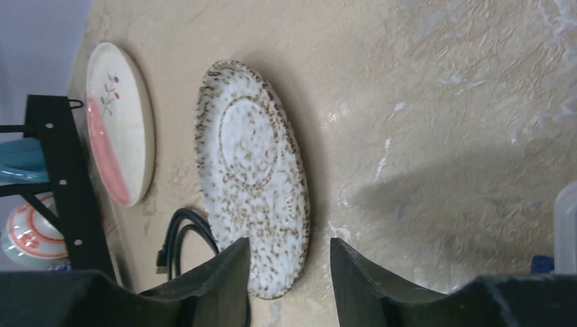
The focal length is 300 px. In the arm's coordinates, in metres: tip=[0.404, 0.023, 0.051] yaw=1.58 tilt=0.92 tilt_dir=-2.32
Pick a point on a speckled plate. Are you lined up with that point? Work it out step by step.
Speckled plate: at (251, 172)
Where the gripper would land if it went straight down: (339, 219)
Error right in the picture ≈ -0.073 m
Error up in the picture ≈ 0.022 m
Picture right, in the arm's axes = (cos(yaw), sin(yaw)) = (cos(1.58), sin(1.58)) = (-0.009, 1.000)
Picture up, in the arm's axes = (-sin(yaw), cos(yaw)) = (-1.000, -0.009)
Move = error right × picture right + error up × picture up = -0.073 × (-0.009, 1.000) + 0.022 × (-1.000, -0.009) = (-0.021, -0.073) m
Goal = tip + move = (0.404, 0.023) + (-0.021, -0.073) = (0.383, -0.050) m
Distance to move = √((-0.021)² + (-0.073)²) = 0.076 m
Lined up (within 0.02 m)? 0.076 ≥ 0.02, so no
